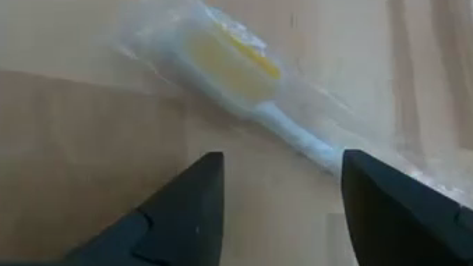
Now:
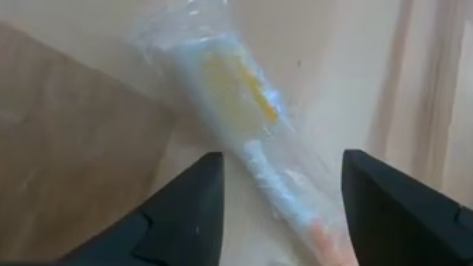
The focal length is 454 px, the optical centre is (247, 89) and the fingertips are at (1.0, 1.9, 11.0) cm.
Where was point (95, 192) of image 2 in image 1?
[127, 196]
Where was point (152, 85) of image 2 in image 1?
[149, 80]
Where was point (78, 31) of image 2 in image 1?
[64, 52]
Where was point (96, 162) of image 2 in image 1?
[119, 167]
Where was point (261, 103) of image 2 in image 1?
[258, 62]
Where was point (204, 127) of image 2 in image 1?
[212, 103]
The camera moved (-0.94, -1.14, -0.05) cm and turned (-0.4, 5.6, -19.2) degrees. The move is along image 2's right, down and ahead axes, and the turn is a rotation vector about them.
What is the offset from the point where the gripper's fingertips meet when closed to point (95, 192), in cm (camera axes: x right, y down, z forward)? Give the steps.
In image 1: (127, 196)
Lens distortion: small
With the camera's turn undone = (127, 196) rotated by (0.4, -5.6, 19.2) degrees = (50, 142)
Shift in y = 142 - 192 = -50 px
Pixels from centre = 142 - 89 = 53 px
Depth = (focal length * move down - pixels from centre * move ahead) / shift = (454 * (-1.14) - 53 * (-0.05)) / (-50) = (-517.56 - (-2.65)) / (-50) = -514.91 / (-50) = 10.3 cm
Right of the camera = (x - centre x) * depth / focal length = (95 - 247) * 10.3 / 454 = -3.4 cm
Down from the camera = (y - centre y) * depth / focal length = (192 - 89) * 10.3 / 454 = 2.3 cm
From the fingertips = (right, down, depth) - fingertips = (-3.4, 2.3, 10.3) - (1.0, 1.9, 11.0) = (-4.4, 0.4, -0.7) cm
If I closed now, would that point be between the fingertips? maybe
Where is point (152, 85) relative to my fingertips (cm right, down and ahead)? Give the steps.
In image 1: (149, 80)
Lens distortion: small
With the camera's turn undone = (149, 80) rotated by (0.4, -5.6, 19.2) degrees = (111, 37)
Shift in y = 37 - 85 = -48 px
Pixels from centre = 37 - 89 = -52 px
Depth = (focal length * move down - pixels from centre * move ahead) / shift = (454 * (-1.14) - (-52) * (-0.05)) / (-48) = (-517.56 - 2.6) / (-48) = -520.16 / (-48) = 10.8 cm
Right of the camera = (x - centre x) * depth / focal length = (152 - 247) * 10.8 / 454 = -2.3 cm
Down from the camera = (y - centre y) * depth / focal length = (85 - 89) * 10.8 / 454 = -0.1 cm
From the fingertips = (right, down, depth) - fingertips = (-2.3, -0.1, 10.8) - (1.0, 1.9, 11.0) = (-3.3, -2.0, -0.2) cm
If I closed now, would that point be between the fingertips? no
